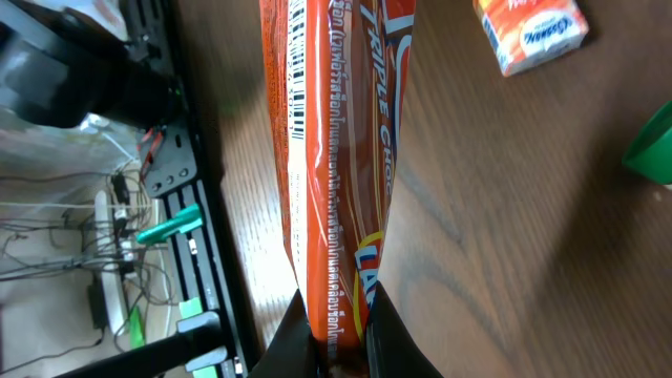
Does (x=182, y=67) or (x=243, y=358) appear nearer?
(x=243, y=358)

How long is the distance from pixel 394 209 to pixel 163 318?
265mm

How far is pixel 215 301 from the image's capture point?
0.314m

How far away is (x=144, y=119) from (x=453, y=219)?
1.035 ft

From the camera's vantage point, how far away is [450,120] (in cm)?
27.8

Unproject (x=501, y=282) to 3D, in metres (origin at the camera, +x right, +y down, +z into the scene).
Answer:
(0.124, 0.071, 0.250)

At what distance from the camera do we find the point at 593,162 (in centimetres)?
23.8

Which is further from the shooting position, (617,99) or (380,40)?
(617,99)

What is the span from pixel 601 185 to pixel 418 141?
0.131 metres

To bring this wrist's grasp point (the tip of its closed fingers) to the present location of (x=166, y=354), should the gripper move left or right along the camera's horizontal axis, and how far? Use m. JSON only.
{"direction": "left", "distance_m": 0.130}

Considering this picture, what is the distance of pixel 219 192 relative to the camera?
354mm

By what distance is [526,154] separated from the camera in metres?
0.255

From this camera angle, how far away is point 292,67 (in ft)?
0.222

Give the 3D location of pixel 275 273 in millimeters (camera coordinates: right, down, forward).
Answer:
(-54, 80, 319)

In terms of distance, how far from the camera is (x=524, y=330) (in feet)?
0.791

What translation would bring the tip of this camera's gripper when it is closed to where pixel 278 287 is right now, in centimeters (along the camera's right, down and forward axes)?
(-5.0, 5.7, 22.1)

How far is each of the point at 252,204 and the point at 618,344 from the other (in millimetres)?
304

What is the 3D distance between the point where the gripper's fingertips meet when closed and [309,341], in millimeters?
28

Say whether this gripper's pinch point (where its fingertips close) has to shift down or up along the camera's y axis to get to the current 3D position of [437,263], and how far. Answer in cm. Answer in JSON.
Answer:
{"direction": "down", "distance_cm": 2.5}

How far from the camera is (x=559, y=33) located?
23.2 centimetres

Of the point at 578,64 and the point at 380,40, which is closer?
the point at 380,40

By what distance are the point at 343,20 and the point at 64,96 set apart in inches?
11.41

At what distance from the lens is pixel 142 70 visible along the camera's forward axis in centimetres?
33.2

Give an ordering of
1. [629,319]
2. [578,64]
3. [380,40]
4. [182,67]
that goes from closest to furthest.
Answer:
1. [380,40]
2. [629,319]
3. [578,64]
4. [182,67]

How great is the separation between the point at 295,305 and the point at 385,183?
1.39 inches

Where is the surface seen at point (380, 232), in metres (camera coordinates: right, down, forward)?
(0.011, 0.010, 0.076)

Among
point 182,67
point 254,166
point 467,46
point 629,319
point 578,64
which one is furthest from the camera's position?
point 182,67
